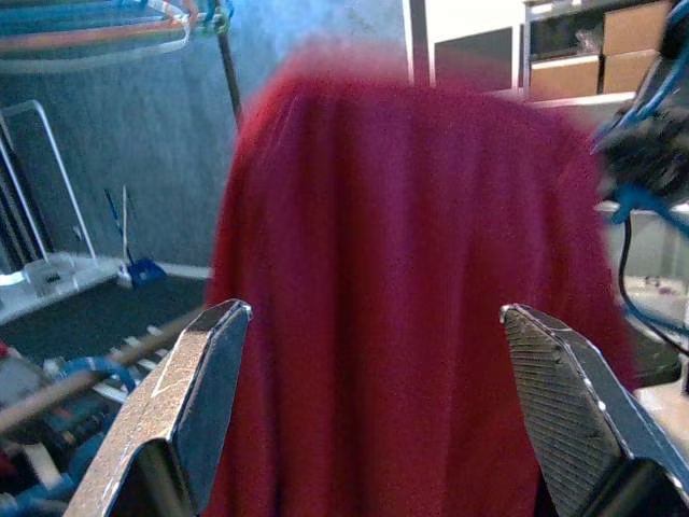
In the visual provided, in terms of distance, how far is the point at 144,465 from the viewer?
0.211 feet

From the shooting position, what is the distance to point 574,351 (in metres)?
0.082

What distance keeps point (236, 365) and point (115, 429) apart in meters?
0.030

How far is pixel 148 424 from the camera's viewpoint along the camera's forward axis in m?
0.067

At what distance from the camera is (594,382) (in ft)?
0.244

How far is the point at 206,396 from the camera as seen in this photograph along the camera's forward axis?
3.01 inches

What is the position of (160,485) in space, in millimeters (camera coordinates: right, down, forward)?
(-28, 35, 66)

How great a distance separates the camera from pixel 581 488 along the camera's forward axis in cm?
7.4

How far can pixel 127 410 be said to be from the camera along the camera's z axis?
71 millimetres

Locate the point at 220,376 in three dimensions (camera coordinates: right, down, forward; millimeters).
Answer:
(-24, 23, 84)

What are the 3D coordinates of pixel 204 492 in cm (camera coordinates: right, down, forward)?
(-2.5, 4.1, 7.6)

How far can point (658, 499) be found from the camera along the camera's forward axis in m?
0.062

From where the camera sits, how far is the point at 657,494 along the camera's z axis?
62mm
